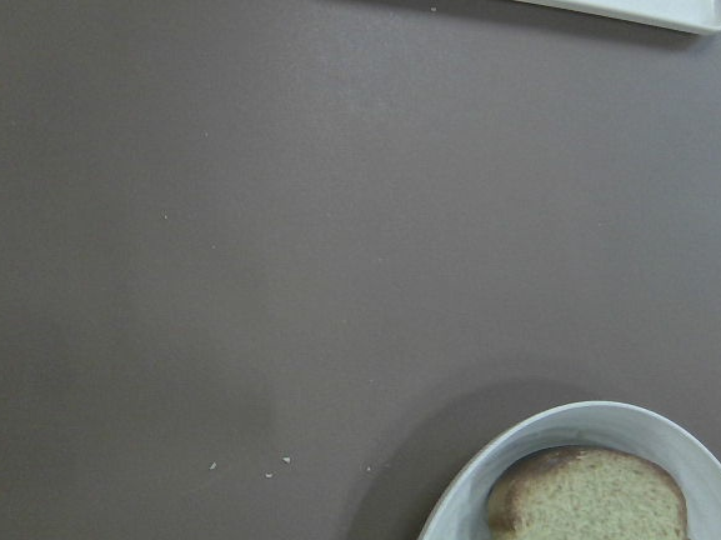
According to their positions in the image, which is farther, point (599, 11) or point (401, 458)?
point (599, 11)

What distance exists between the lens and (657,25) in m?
0.353

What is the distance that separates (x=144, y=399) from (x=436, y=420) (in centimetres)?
12.3

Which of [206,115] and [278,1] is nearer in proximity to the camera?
[206,115]

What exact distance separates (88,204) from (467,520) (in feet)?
0.657

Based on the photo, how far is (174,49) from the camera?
24.8cm

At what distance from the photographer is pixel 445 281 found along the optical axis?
0.274 metres

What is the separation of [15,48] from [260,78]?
0.095 metres

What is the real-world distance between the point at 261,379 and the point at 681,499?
0.671 feet

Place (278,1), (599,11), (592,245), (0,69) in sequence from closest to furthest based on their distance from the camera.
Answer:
(0,69), (278,1), (592,245), (599,11)

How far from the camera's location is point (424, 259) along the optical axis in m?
0.272

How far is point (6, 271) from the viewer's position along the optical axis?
21.1 centimetres

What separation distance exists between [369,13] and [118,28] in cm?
11.7

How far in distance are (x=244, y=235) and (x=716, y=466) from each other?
0.805 ft

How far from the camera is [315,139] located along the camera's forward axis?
263mm

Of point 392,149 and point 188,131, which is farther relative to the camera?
point 392,149

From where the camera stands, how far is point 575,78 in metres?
0.326

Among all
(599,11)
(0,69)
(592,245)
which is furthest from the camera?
(599,11)

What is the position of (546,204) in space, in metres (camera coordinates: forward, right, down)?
(0.303, 0.097, -0.034)

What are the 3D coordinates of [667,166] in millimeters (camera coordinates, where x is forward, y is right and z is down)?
(339, 181, -61)

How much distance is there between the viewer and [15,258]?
0.213m

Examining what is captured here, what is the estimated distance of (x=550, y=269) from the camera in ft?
0.971

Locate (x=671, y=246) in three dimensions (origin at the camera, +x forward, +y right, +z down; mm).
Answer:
(329, 178, -13)
